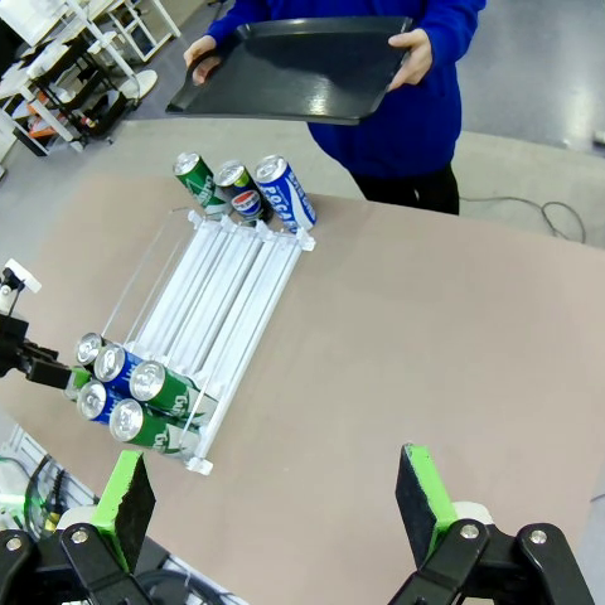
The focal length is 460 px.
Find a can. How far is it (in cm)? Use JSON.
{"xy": [276, 179], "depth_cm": 61.4}
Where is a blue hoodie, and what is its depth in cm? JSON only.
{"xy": [407, 139], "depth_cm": 83.1}
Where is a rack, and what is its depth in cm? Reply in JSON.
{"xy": [195, 308], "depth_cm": 72.5}
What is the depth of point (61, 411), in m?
0.762
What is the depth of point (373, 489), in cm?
51.5
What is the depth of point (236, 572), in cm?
52.8
